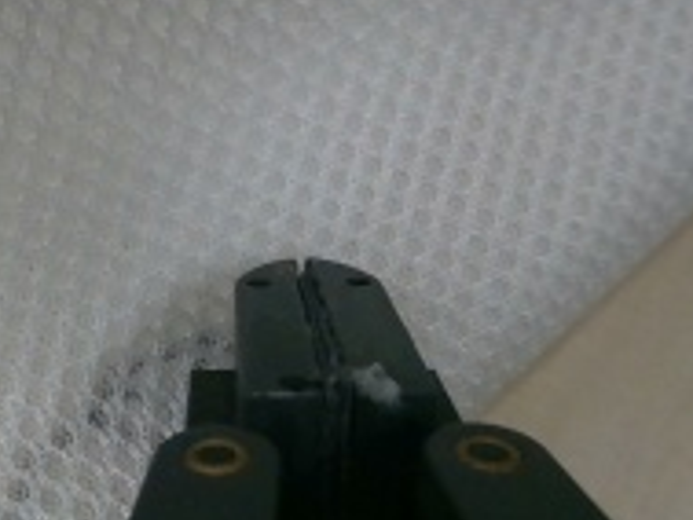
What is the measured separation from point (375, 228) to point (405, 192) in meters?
0.010

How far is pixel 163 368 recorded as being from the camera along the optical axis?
0.339 feet

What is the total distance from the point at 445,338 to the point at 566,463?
26 millimetres

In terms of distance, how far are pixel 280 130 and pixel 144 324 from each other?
1.46 inches

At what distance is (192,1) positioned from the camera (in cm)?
13.2

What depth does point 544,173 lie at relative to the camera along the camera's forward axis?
0.446 ft

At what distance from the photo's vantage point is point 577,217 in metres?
0.135

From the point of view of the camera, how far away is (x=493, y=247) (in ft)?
0.428

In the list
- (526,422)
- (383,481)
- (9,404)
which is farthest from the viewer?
(526,422)

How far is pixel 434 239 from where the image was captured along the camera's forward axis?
0.123 metres

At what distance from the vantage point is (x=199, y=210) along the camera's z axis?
0.115m

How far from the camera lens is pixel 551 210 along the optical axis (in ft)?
0.441

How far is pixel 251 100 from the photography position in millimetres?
128

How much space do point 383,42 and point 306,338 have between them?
72mm

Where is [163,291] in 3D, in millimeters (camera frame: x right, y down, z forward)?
(-26, 4, 109)

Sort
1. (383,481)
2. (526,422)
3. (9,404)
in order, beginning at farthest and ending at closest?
(526,422) > (9,404) > (383,481)

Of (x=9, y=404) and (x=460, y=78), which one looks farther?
(x=460, y=78)

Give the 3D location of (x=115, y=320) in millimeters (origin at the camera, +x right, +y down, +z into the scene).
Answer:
(-32, 8, 107)

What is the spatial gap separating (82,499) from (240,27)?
8.0 centimetres

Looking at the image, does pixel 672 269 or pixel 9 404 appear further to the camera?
pixel 672 269

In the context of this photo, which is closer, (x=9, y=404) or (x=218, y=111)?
(x=9, y=404)

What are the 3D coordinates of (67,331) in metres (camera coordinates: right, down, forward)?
(-0.038, 0.010, 0.106)

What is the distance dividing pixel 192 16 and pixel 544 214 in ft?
0.218
